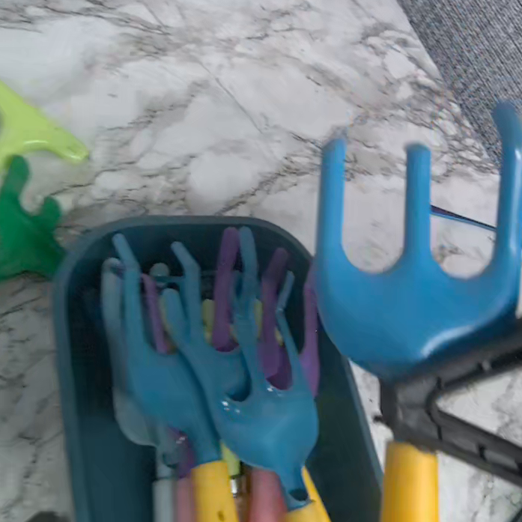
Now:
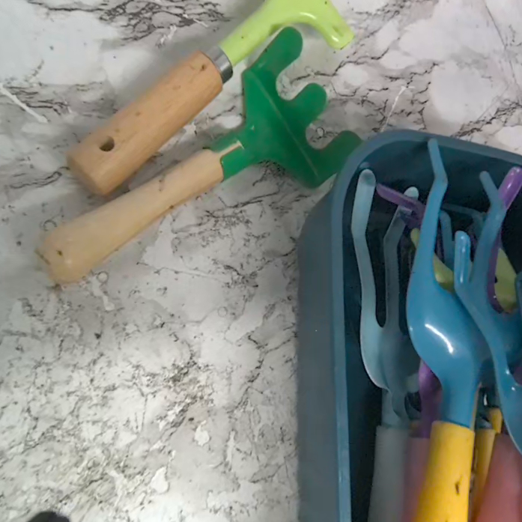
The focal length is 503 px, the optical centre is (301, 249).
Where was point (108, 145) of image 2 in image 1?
out of view
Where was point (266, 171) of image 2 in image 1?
[26, 280]
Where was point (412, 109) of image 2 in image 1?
[174, 198]
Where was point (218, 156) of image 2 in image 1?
out of view
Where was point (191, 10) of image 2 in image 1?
out of view
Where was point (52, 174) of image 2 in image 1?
out of view
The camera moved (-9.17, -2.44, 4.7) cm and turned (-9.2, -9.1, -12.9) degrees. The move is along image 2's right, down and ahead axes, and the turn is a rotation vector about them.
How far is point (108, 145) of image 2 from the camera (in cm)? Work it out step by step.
Same point in image 1: out of view, so can't triangulate
Estimated depth ≈ 22.2 cm
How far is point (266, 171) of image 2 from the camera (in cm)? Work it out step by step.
Same point in image 1: (26, 280)
Lens distortion: small
Corrected for the turn = (26, 280) rotated by (9.2, 9.1, 12.9) degrees = (128, 150)
Shift in x = 128 − 266 = -138 px
Pixels from centre = 128 − 301 = -173 px
Depth = (focal length × move right − pixels from centre × move ahead) / shift = (503 × (-9.17) − (-173) × 4.7) / (-138) = (-4612.51 − (-813.1)) / (-138) = -3799.41 / (-138) = 27.5 cm
